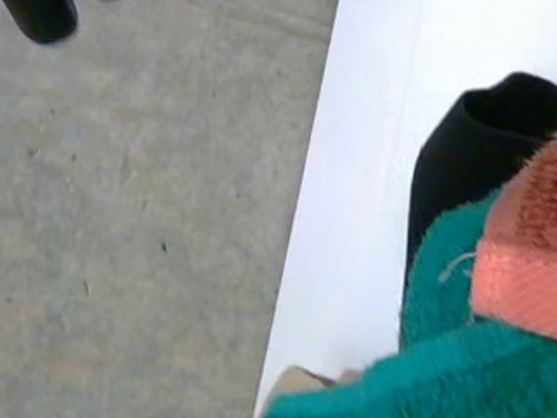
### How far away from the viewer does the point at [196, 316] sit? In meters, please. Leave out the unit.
0.551

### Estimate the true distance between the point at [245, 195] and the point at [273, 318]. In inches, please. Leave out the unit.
4.2

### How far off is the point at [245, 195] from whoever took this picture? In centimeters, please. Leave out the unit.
56.1

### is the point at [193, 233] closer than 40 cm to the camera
no

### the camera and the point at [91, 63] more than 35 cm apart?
yes

